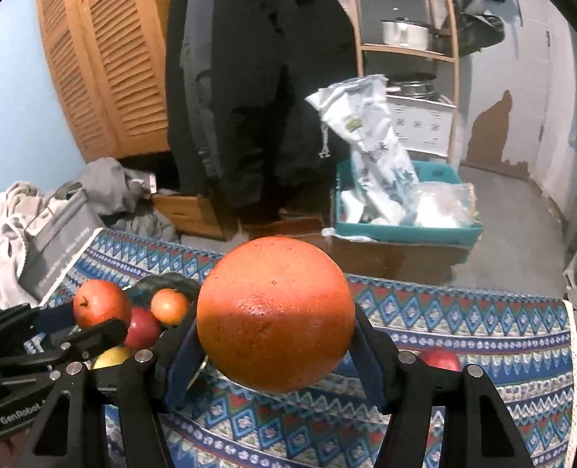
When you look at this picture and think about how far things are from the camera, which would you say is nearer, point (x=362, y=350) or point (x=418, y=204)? point (x=362, y=350)
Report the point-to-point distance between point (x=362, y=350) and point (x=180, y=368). about 6.5 centimetres
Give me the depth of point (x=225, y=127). about 52.4 centimetres
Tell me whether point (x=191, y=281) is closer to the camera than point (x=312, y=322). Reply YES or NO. NO
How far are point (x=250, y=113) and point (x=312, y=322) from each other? about 52.9 centimetres
